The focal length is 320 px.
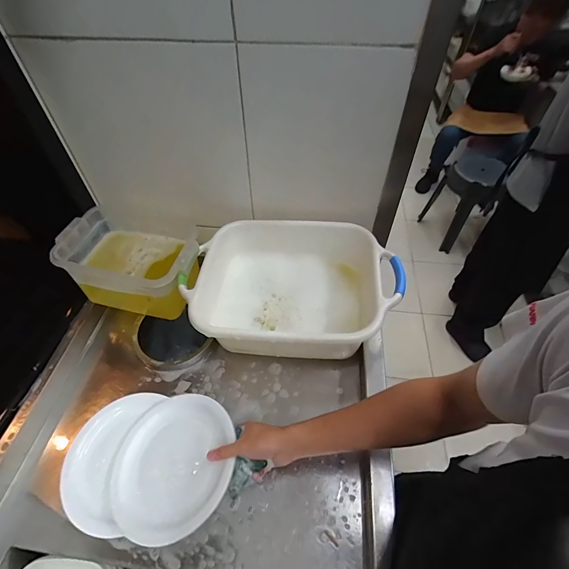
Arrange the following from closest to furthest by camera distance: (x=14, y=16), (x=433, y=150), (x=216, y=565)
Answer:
1. (x=216, y=565)
2. (x=14, y=16)
3. (x=433, y=150)

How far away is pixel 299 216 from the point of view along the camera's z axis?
31.89 inches

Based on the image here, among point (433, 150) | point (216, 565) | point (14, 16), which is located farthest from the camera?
point (433, 150)

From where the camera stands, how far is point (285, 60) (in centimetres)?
48.7

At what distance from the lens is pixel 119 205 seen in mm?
818

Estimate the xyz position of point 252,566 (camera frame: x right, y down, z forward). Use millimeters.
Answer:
(-50, 436, 501)

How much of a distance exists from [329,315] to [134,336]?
450 mm

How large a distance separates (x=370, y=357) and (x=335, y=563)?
13.32 inches

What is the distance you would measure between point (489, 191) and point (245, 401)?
1.947 m

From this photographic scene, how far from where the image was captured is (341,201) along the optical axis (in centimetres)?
75.6

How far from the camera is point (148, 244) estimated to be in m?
0.786

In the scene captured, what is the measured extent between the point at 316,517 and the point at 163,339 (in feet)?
2.190

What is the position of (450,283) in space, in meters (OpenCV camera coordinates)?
(0.964, -0.009, 1.887)

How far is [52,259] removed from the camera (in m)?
0.652

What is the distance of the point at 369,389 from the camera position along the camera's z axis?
62.9 cm

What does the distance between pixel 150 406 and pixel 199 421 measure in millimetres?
123

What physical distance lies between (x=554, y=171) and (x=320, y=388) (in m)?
1.051

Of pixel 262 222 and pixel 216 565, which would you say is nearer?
pixel 216 565

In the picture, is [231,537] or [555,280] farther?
[555,280]

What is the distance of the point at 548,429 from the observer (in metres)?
0.237

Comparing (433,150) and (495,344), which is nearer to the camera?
(495,344)

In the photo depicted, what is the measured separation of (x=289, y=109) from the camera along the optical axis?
57.1cm

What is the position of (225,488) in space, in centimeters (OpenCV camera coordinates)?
(-9.5, 32.6, 51.9)
